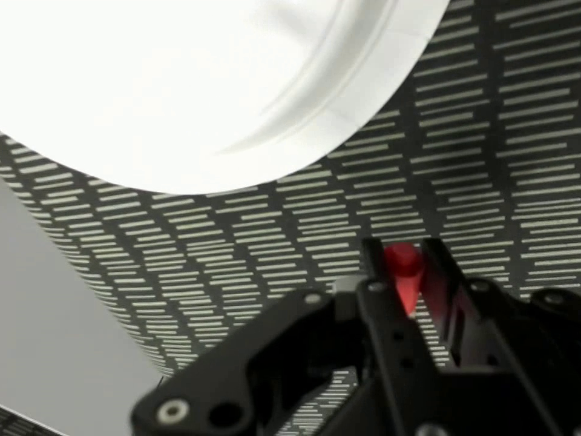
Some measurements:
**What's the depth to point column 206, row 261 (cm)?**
25.9 centimeters.

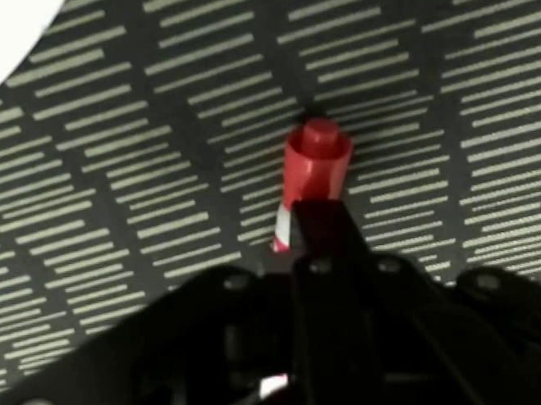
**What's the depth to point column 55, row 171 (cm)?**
16.9 centimeters.

